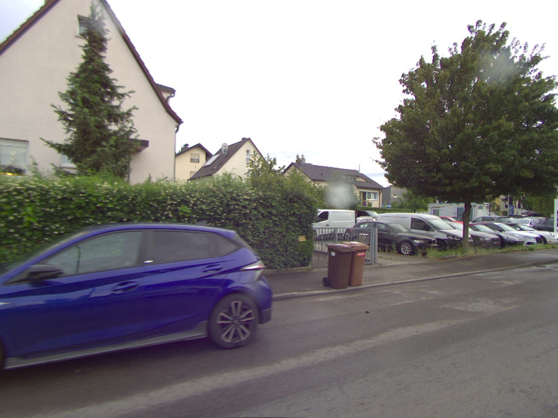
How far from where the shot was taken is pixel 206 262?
155 inches

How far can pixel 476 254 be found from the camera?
13.1 metres

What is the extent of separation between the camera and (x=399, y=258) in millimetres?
11721

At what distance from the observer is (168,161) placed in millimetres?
15493

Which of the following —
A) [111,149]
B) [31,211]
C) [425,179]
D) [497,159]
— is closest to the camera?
[31,211]

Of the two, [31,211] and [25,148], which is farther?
[25,148]

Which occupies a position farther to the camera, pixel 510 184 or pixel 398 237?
pixel 398 237

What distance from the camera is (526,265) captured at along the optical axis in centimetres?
1119

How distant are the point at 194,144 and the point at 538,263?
49.2 metres

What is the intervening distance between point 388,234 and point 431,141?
15.6ft

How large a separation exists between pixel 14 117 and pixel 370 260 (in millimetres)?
13571

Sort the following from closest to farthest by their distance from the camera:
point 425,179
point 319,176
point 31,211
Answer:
point 31,211, point 425,179, point 319,176

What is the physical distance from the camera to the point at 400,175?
48.2ft

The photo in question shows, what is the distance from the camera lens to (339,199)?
120ft

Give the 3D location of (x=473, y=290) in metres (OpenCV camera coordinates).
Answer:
(4.10, 1.66, 7.41)

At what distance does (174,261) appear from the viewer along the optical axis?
3767 millimetres

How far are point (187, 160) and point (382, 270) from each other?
159 ft

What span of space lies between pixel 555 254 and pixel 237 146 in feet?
98.8

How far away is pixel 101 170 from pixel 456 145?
11.0 meters

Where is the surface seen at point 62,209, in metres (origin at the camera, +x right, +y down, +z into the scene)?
(-4.01, 0.01, 6.21)

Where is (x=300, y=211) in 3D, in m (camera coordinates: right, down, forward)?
(0.54, 0.07, 9.08)

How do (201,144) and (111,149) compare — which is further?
(201,144)

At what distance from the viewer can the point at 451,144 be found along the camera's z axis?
11.9 meters
